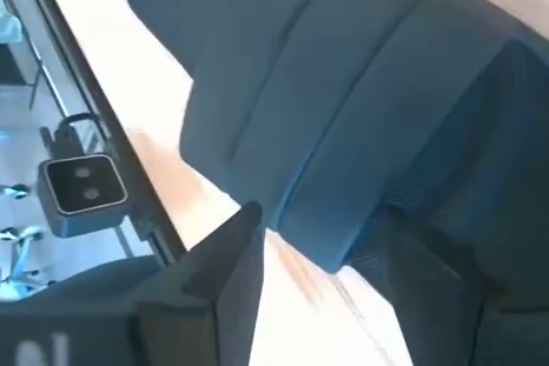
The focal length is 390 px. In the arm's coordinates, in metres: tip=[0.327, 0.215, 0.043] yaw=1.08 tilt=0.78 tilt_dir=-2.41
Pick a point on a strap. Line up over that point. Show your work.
Strap: pixel (328, 166)
Where the gripper would land: (344, 213)
Gap right in the picture ~ -0.004 m
Gap up in the picture ~ 0.014 m
Picture right, in the arm's axes = (cos(yaw), sin(yaw)) = (cos(1.08), sin(1.08)) = (0.471, 0.882)
Picture up, in the arm's axes = (-sin(yaw), cos(yaw)) = (-0.882, 0.471)
Move = gap right * picture right + gap up * picture up = -0.004 * (0.471, 0.882) + 0.014 * (-0.882, 0.471) = (-0.014, 0.003) m
Target = tip + move = (0.327, 0.215) + (-0.014, 0.003) = (0.313, 0.218) m
Distance to move = sqrt((-0.014)**2 + 0.003**2) = 0.014 m
Lined up before moving (within 0.02 m)? 0.014 < 0.02, so yes
